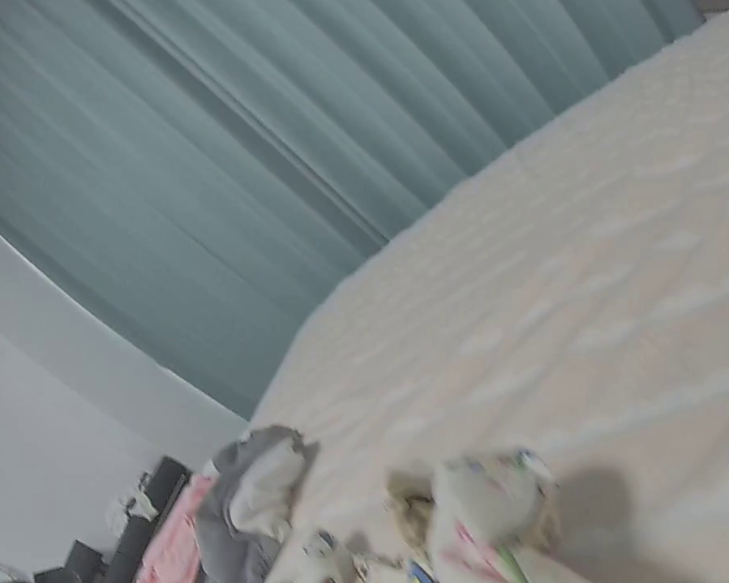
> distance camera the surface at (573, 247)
Maybe 39.8cm.
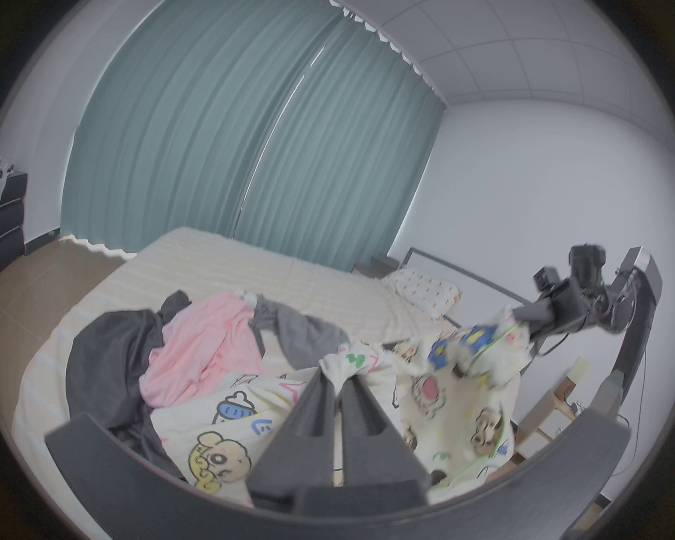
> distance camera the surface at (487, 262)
Maybe 121.9cm.
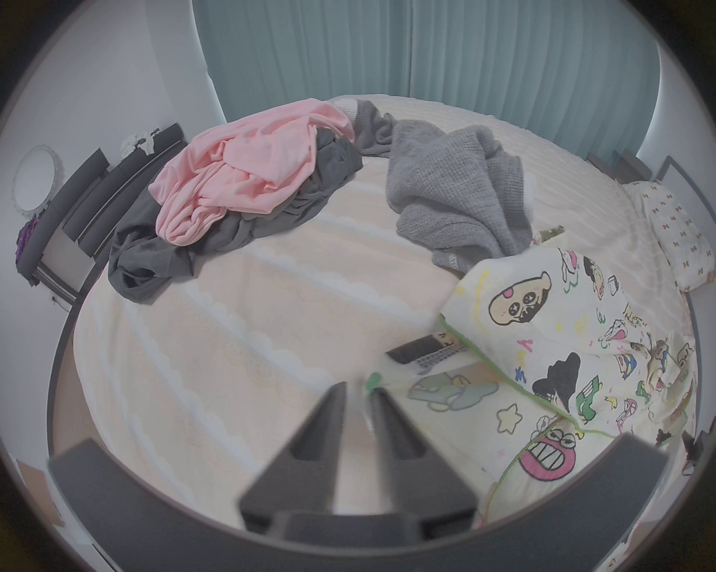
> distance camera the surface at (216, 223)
Maybe 17.6cm.
